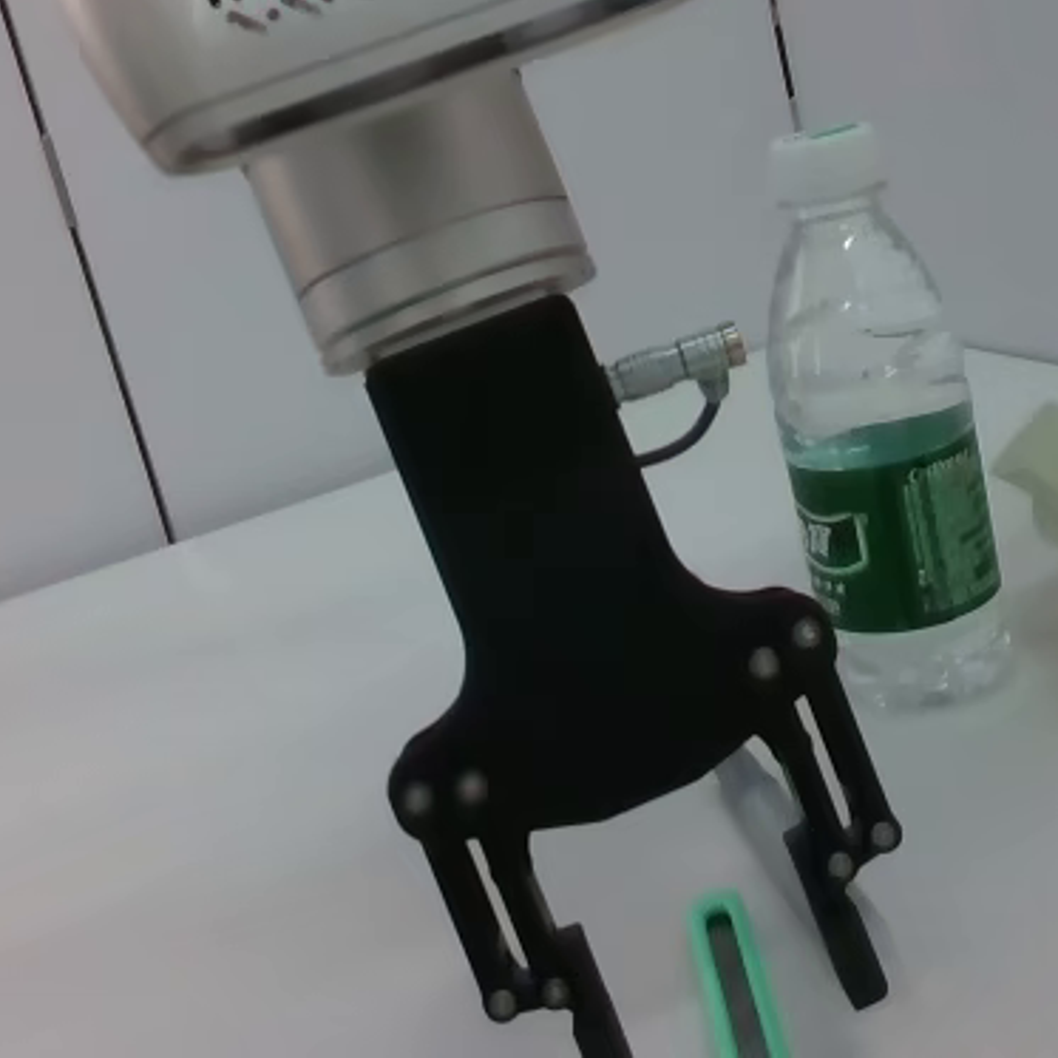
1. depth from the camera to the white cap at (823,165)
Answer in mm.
~493 mm
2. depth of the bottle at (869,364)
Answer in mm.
~499 mm
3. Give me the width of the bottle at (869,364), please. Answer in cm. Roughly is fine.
~6 cm
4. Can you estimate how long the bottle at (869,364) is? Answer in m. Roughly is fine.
~0.18 m
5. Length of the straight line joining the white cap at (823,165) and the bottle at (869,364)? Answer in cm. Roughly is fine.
~6 cm
